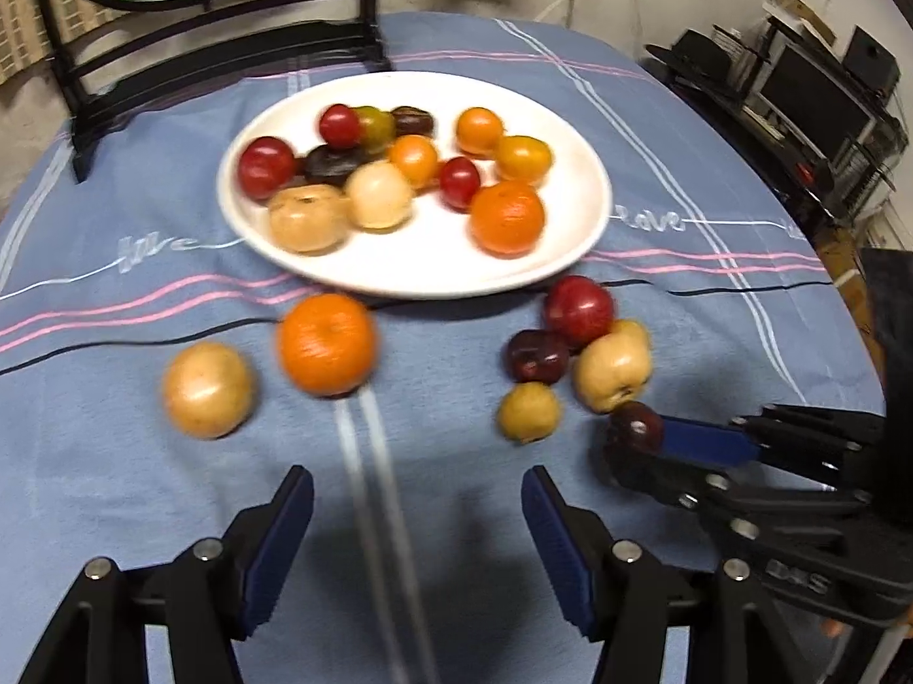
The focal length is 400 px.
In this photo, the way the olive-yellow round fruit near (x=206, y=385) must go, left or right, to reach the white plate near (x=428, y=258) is right.
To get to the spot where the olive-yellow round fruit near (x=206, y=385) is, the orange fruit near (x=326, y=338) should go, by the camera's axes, 0.054 m to the left, 0.020 m down and 0.005 m back.
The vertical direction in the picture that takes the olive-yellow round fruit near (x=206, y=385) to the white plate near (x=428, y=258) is up.
